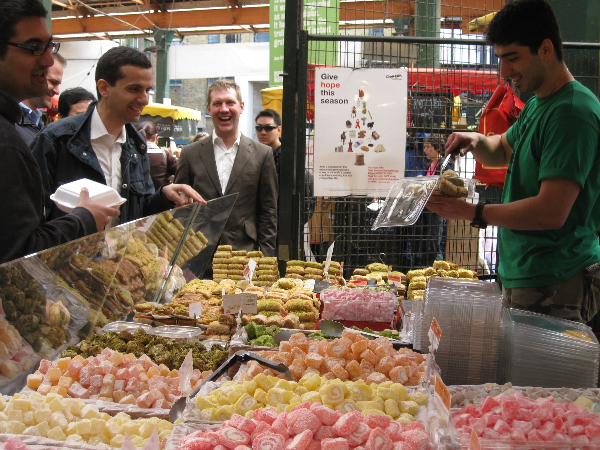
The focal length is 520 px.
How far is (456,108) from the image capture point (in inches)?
163

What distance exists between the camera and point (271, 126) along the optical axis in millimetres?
5402

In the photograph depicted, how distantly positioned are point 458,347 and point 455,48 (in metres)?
2.98

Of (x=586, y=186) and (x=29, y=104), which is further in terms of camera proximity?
(x=29, y=104)

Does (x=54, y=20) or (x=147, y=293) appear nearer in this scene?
(x=147, y=293)

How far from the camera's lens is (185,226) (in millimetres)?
2934

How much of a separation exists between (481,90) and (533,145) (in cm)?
214

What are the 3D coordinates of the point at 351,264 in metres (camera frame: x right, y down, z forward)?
(0.43, 0.32, 4.28)

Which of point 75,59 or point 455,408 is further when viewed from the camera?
point 75,59

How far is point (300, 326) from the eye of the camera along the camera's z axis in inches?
99.4

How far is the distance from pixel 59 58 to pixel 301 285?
296 centimetres

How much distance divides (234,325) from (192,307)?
24 centimetres

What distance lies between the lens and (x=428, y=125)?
410 cm

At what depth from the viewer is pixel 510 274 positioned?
7.73 feet

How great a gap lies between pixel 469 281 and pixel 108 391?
4.64ft

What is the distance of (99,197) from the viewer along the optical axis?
217 centimetres

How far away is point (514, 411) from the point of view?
1392 millimetres

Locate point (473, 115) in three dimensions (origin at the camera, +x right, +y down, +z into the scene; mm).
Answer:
(1403, -885, 4195)

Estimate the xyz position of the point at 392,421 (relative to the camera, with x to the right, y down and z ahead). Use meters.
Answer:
(0.24, 0.50, 1.32)

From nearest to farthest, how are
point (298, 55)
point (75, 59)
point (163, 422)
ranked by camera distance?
point (163, 422)
point (298, 55)
point (75, 59)

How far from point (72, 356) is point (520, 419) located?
1.56m

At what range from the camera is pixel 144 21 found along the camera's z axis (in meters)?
12.1

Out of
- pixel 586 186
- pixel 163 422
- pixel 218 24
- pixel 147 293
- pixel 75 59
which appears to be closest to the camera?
pixel 163 422
